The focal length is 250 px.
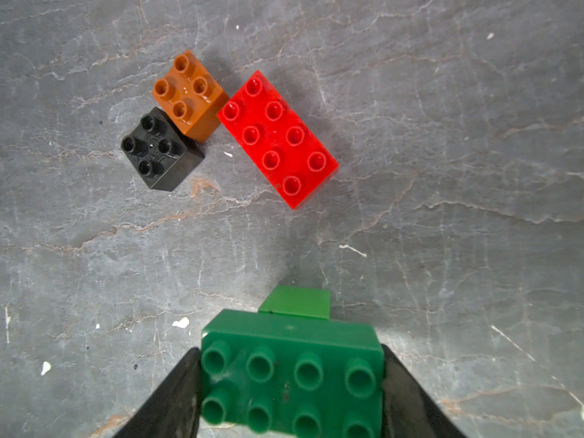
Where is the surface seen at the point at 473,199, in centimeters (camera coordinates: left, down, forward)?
(-9.4, -0.9, 12.9)

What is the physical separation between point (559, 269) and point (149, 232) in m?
0.23

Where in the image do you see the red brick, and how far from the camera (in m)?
[279, 138], 0.126 m

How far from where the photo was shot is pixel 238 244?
0.15m

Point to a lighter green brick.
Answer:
[295, 301]

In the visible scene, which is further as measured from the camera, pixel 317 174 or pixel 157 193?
pixel 157 193

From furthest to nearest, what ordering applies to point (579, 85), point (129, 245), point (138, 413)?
1. point (129, 245)
2. point (579, 85)
3. point (138, 413)

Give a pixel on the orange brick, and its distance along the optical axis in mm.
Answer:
(188, 94), 134 mm

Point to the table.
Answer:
[475, 227]

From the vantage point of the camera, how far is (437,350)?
13.2cm

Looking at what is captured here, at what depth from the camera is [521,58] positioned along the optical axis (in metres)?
0.12

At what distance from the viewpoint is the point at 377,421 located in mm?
78

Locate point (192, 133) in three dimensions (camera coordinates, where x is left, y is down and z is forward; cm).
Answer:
(5.7, -4.5, 13.8)

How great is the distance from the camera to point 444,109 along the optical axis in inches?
5.13

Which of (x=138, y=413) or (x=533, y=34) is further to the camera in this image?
(x=533, y=34)

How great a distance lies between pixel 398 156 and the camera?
0.440 feet

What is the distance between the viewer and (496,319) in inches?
5.02

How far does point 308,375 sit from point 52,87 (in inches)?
9.50

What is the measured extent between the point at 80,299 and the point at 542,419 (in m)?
0.28

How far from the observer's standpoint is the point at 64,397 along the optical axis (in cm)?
17.3

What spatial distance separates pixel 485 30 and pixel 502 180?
0.236 feet
